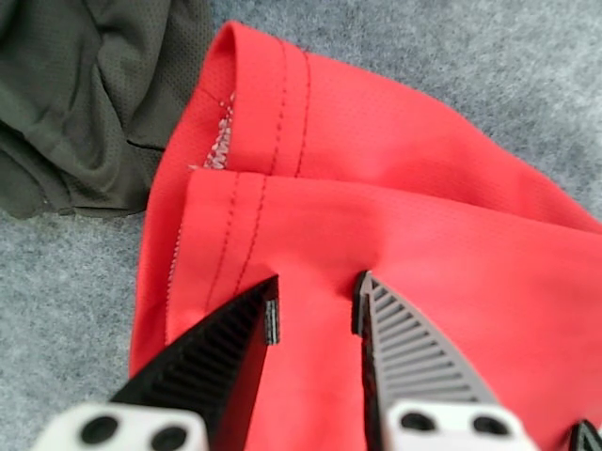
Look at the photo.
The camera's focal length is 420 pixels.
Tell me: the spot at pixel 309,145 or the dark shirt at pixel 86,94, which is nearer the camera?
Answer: Closer: the spot at pixel 309,145
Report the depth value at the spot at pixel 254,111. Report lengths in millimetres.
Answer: Somewhere near 112 millimetres.
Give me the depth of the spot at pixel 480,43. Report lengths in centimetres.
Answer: 14.7 centimetres from the camera.
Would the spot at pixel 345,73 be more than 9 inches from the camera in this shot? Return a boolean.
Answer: False
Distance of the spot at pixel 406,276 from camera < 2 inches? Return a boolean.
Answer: False
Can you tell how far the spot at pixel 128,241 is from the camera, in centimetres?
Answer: Somewhere near 17.1 centimetres.
